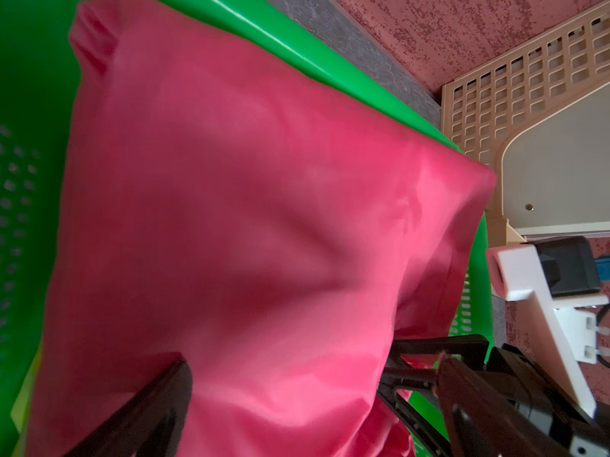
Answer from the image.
What's the distance to the spot at (x=484, y=74) from the camera position? I need it in meters. Leave out the unit.

0.400

What is the distance between the camera and the spot at (x=479, y=116)? I need it in meters. Leave out the unit.

0.390

Is the camera more than 0.7 m away from the spot at (x=518, y=35)? Write 1 for yes and 0 for no.

0

Depth of the spot at (x=554, y=255) from the viewer? I need it in meters. Leave out the unit.

0.146

Camera-to-spot at (x=514, y=237) range? I need it in meters. Leave out the unit.

0.356

